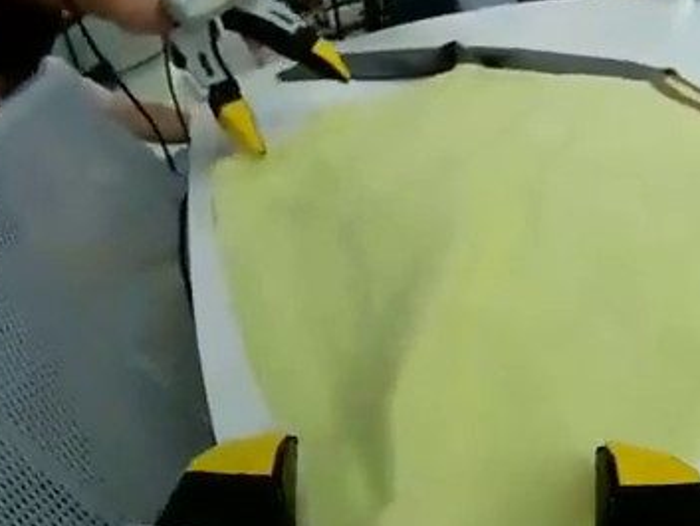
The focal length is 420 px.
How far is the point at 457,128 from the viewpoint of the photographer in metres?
0.283

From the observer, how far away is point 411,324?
16.9 centimetres

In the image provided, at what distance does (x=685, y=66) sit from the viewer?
0.312 meters

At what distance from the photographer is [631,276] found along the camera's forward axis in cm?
15.3

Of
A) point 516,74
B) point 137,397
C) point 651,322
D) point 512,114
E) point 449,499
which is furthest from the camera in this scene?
point 516,74

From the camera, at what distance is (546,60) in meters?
0.363

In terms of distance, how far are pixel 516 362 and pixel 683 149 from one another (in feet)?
0.669

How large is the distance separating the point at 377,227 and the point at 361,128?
5.12 inches

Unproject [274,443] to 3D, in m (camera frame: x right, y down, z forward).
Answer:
(-0.021, 0.046, 0.101)

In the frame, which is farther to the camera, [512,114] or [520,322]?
[512,114]

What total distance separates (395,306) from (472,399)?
0.056 metres

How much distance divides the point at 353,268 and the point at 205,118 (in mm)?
380

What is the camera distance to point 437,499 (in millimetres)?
116

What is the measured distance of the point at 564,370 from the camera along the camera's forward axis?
135mm

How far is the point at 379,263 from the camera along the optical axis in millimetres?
202

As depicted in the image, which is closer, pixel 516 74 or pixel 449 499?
pixel 449 499

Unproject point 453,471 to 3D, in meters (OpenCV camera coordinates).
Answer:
(0.030, 0.068, 0.121)

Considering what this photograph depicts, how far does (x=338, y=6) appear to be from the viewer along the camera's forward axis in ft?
12.558

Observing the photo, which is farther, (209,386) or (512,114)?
(512,114)

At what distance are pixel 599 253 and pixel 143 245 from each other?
0.896ft

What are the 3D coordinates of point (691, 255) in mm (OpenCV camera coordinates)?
(158, -3, 150)

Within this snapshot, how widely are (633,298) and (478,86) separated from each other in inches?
9.81

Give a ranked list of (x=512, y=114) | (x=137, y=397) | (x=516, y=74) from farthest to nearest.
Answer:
(x=516, y=74)
(x=512, y=114)
(x=137, y=397)
